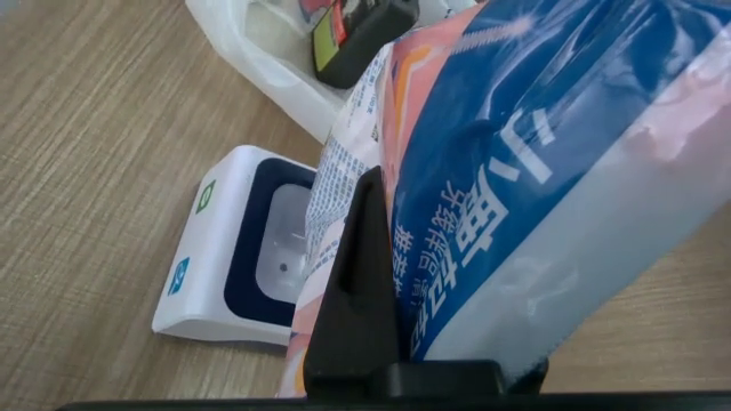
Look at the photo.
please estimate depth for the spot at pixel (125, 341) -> 17.5cm
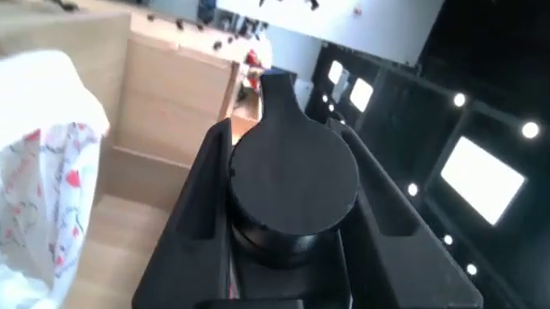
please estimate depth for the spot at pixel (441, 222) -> 368.0cm
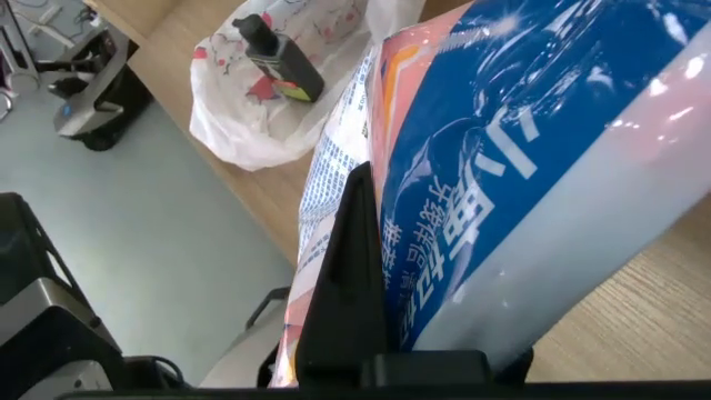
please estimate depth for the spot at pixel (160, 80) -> 67.4cm
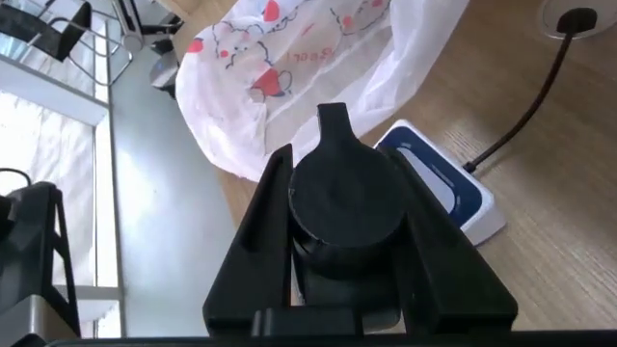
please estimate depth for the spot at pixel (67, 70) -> 284.6cm
